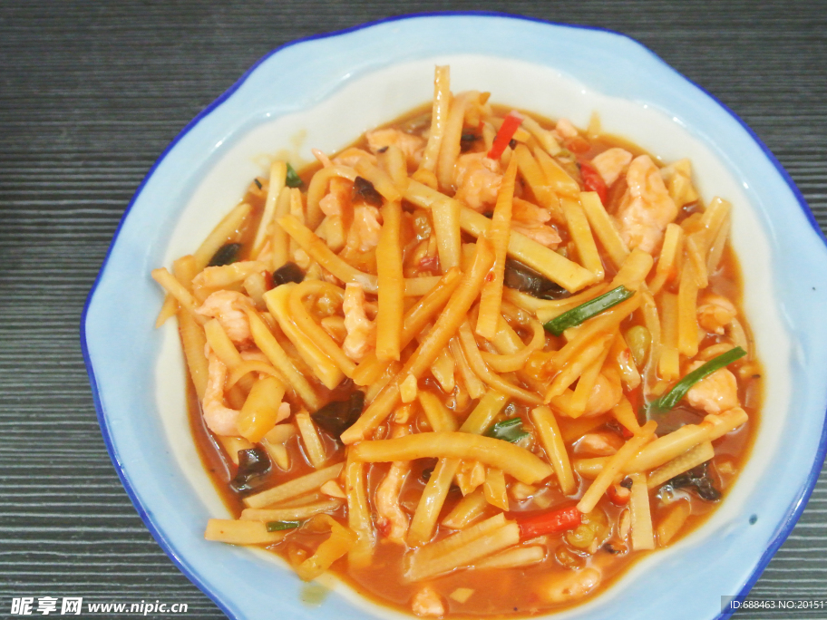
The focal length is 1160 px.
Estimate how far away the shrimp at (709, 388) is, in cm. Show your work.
Edge pixels: (684, 397), (737, 397)
Real size ≈ 2.0 cm
Apparent size = 737 - 684 = 53 px
Depth = focal length * real size / apparent size = 1160 * 2.0 / 53 = 43.8 cm
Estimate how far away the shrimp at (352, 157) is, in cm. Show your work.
Edge pixels: (337, 154), (377, 162)
Real size ≈ 1.7 cm
Apparent size = sqrt((377 - 337)^2 + (162 - 154)^2) = 41 px
Depth = focal length * real size / apparent size = 1160 * 1.7 / 41 = 48.1 cm
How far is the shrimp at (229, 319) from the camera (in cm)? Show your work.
Edge pixels: (199, 307), (252, 307)
Real size ≈ 2.0 cm
Apparent size = 252 - 199 = 53 px
Depth = focal length * real size / apparent size = 1160 * 2.0 / 53 = 43.8 cm
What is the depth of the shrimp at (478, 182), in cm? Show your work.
Edge pixels: (480, 151), (480, 212)
Real size ≈ 2.4 cm
Apparent size = 212 - 151 = 61 px
Depth = focal length * real size / apparent size = 1160 * 2.4 / 61 = 45.6 cm
